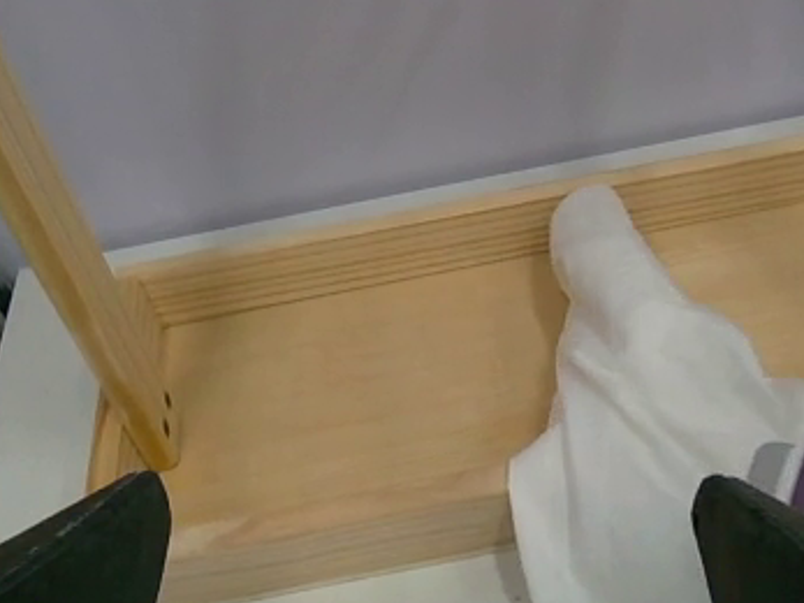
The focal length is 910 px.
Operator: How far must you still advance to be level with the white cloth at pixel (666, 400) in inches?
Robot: 7.6 in along the approach axis.
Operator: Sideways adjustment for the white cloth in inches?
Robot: 4.1 in to the right, approximately.
